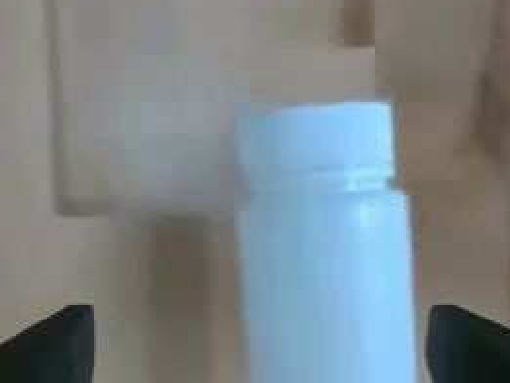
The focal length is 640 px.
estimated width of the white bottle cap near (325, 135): 13 mm
